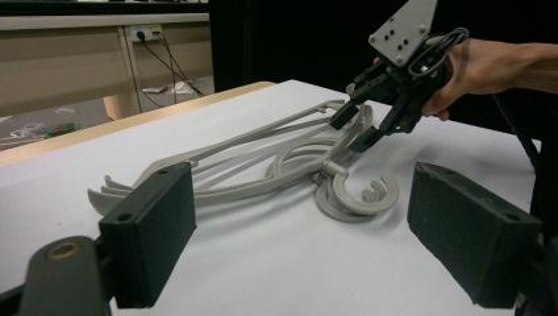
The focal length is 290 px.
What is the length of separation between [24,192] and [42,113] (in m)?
2.282

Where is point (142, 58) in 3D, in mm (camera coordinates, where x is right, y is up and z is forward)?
(-753, 550, 1567)

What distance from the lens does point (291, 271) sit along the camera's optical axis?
233 millimetres

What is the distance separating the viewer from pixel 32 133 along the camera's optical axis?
179.0 cm

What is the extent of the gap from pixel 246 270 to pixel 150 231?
17.8 cm

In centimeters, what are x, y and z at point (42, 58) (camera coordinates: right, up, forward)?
(-106.6, 45.0, 127.7)

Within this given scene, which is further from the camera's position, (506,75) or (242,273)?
(506,75)

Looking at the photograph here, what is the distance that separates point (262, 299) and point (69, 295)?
0.182m

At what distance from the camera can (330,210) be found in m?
0.294

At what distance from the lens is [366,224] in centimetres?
28.5

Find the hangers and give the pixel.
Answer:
[253,190]

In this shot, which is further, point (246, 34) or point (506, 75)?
point (246, 34)

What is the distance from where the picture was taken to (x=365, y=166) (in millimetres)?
380

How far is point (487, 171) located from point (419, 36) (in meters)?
0.224

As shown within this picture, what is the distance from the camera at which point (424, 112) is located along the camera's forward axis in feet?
1.051

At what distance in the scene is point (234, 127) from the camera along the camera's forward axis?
472mm

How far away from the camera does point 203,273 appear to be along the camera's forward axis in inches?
8.94
